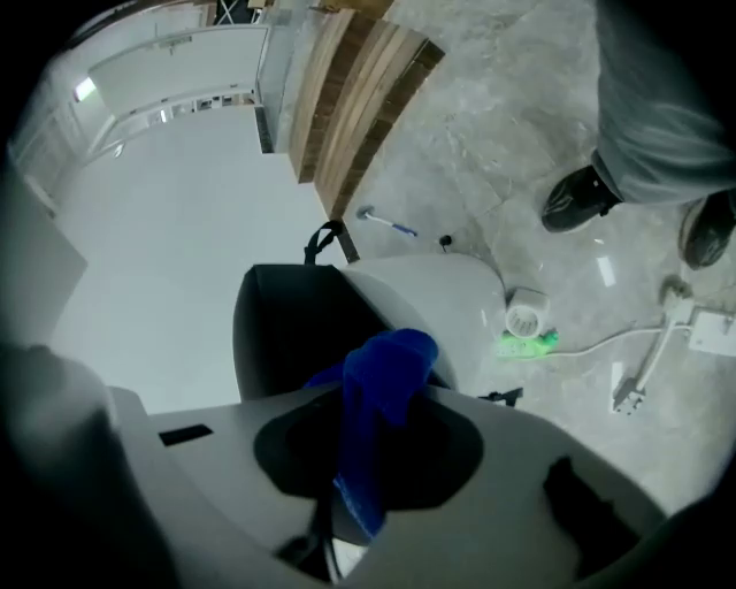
Q: Let me know the depth of the point at x=265, y=237.
A: I'd estimate 867 mm.
Q: What's the distance from my viewpoint to the point at x=380, y=190?
A: About 758 mm.
Q: Which one is less deep in the scene, the point at x=255, y=188 or the point at x=412, y=136?
A: The point at x=412, y=136 is the nearer one.
